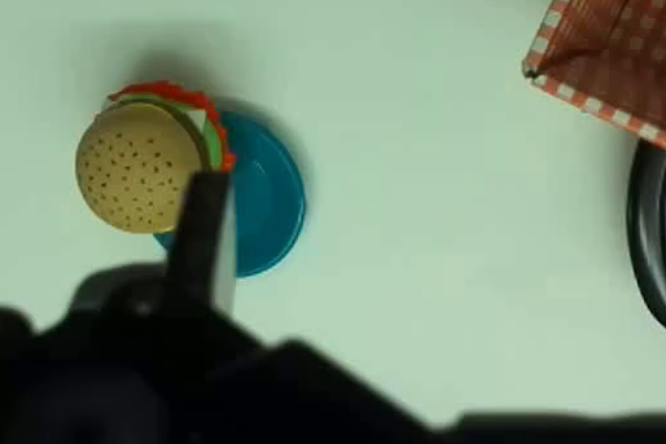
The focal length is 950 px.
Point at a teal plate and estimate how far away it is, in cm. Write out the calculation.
Location: (272, 205)
Edge pixels: (260, 116), (274, 266)
Size in the image = sqrt((274 - 260)^2 + (266 - 116)^2) = 151 px
Physical size: about 8.6 cm
Depth = focal length * physical size / size in the image = 950 * 8.6 / 151 = 54.1 cm
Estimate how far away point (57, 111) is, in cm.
55.4
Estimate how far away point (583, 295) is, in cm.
50.3
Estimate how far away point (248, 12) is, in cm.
50.9
